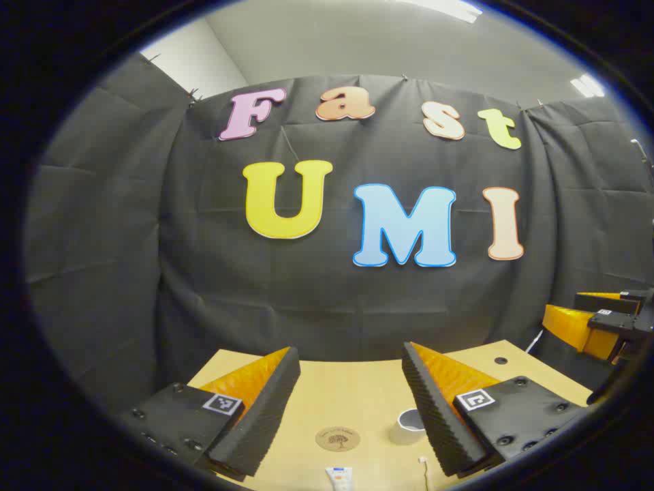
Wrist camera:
[request] Locate the desktop and estimate the distance from the camera (millimetres). Write "unknown" for anything that's not in the picture.
[reply] (347, 402), 483 millimetres
